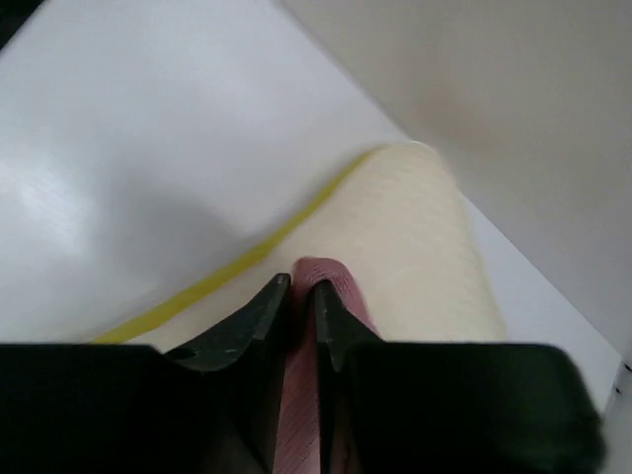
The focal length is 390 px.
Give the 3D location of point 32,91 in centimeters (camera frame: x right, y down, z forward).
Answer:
(-23.2, -12.2, 31.4)

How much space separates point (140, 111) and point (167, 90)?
0.032 meters

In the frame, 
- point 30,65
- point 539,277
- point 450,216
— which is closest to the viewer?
point 30,65

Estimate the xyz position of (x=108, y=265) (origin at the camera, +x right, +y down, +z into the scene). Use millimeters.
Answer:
(-187, 22, 346)

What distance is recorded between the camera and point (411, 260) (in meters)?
0.398

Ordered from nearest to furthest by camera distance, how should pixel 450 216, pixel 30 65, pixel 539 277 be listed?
pixel 30 65
pixel 450 216
pixel 539 277

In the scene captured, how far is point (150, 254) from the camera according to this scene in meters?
0.363

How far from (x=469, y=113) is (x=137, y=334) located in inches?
14.85

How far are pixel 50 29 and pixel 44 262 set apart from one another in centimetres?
19.3

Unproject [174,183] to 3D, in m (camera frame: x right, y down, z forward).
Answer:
(-0.135, -0.055, 0.369)

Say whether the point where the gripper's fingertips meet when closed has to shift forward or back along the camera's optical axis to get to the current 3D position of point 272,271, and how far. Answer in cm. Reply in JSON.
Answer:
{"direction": "forward", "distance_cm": 20.3}

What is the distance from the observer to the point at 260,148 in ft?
1.336

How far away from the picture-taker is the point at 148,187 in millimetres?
359

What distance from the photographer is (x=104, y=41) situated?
335 millimetres

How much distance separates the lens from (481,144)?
0.418m

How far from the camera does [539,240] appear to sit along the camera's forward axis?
552mm

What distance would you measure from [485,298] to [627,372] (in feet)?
2.130

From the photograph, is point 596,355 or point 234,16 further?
point 596,355

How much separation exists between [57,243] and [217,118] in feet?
0.600

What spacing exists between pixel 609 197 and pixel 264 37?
0.391 metres

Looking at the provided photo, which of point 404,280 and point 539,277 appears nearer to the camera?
point 404,280

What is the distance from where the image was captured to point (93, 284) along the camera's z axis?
0.342m

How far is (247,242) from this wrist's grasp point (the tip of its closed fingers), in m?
0.264

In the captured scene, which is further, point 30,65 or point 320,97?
point 320,97

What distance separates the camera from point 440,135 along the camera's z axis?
17.32 inches

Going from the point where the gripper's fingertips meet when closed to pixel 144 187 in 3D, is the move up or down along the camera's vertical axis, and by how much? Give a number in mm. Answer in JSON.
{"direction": "up", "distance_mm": 66}

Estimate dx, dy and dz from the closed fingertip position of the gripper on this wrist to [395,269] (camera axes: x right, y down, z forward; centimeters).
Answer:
(8.6, 1.2, 24.4)
